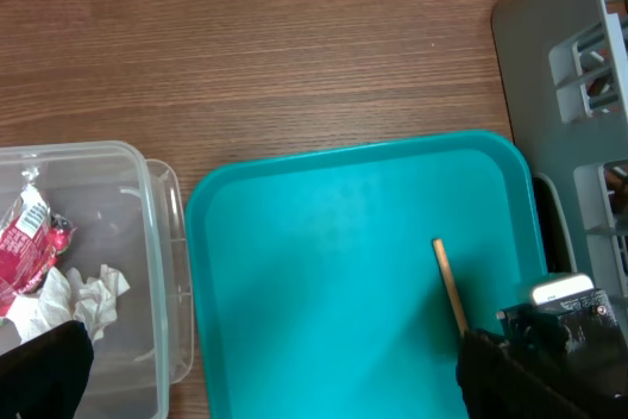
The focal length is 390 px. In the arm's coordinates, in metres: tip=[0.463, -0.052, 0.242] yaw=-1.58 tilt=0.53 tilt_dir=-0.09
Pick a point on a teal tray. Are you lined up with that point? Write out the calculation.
Teal tray: at (328, 325)
Where the gripper would land: (260, 264)
Gap right in the picture ≈ 0.060 m
Gap up in the picture ≈ -0.052 m
Picture right, in the arm's axes = (cos(yaw), sin(yaw)) = (cos(-1.58), sin(-1.58)) = (-0.009, -1.000)
Picture up, in the arm's axes = (-sin(yaw), cos(yaw)) = (1.000, -0.009)
Move = gap right · picture right + gap up · picture up = 0.060 · (-0.009, -1.000) + (-0.052) · (1.000, -0.009) = (-0.053, -0.060) m
Target = tip + move = (0.463, -0.052) + (-0.053, -0.060) = (0.410, -0.112) m
Distance to move = √((-0.053)² + (-0.060)²) = 0.080 m
Lined up (within 0.02 m)? 0.080 ≥ 0.02, so no
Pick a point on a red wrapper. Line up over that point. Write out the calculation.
Red wrapper: at (11, 260)
Where the gripper would land: (260, 264)
Gap right in the picture ≈ -0.194 m
Gap up in the picture ≈ 0.003 m
Picture right, in the arm's axes = (cos(yaw), sin(yaw)) = (cos(-1.58), sin(-1.58)) = (-0.009, -1.000)
Picture up, in the arm's axes = (-sin(yaw), cos(yaw)) = (1.000, -0.009)
Move = gap right · picture right + gap up · picture up = -0.194 · (-0.009, -1.000) + 0.003 · (1.000, -0.009) = (0.005, 0.194) m
Target = tip + move = (0.463, -0.052) + (0.005, 0.194) = (0.468, 0.142) m
Distance to move = √(0.005² + 0.194²) = 0.194 m
Lined up before moving (within 0.02 m)? 0.194 ≥ 0.02, so no
